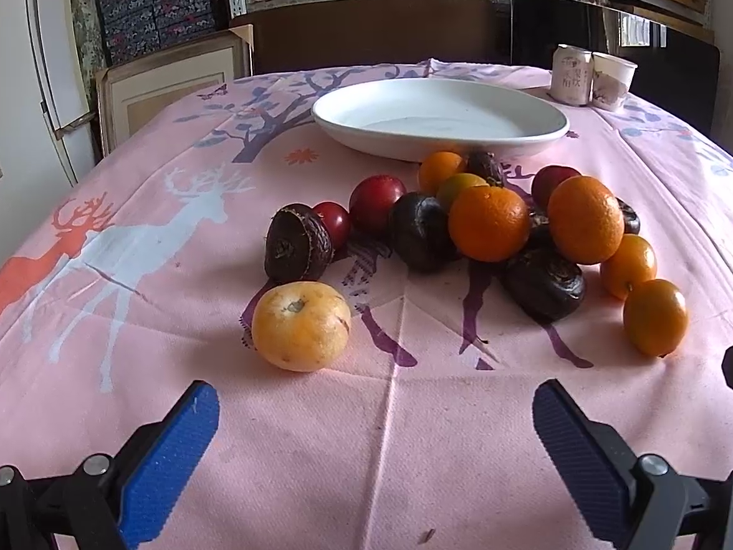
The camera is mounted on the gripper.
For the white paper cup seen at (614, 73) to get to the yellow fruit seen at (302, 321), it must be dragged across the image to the left.
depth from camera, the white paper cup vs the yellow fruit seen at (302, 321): farther
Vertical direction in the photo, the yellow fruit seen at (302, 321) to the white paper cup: up.
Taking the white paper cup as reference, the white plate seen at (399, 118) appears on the left side in the photo.
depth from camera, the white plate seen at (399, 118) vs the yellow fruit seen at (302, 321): farther
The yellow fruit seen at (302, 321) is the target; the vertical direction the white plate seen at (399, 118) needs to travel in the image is down.
